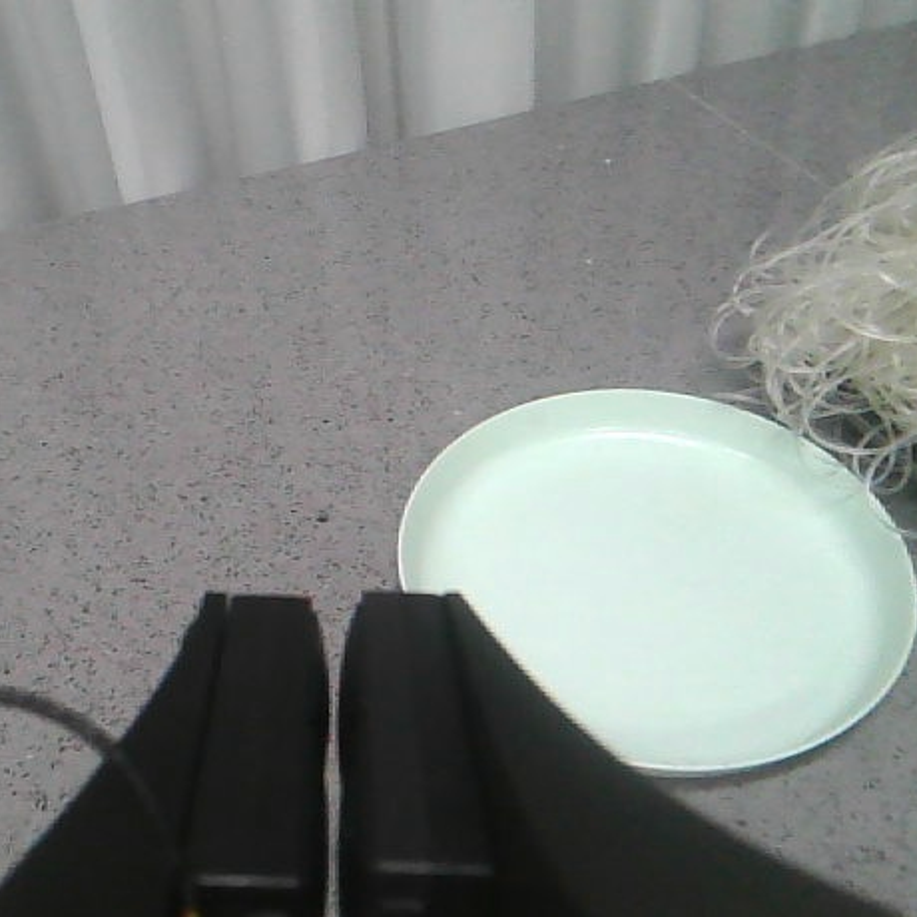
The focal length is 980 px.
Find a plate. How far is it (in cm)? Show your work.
Location: (690, 577)
Edges: (488, 420), (862, 715)
Apparent span = sqrt((862 - 488)^2 + (715 - 420)^2) = 476 px
Actual span ≈ 18.3 cm
Depth = focal length * actual span / apparent span = 980 * 18.3 / 476 = 37.7 cm
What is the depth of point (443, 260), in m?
0.574
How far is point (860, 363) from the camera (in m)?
0.384
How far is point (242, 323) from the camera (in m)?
0.548
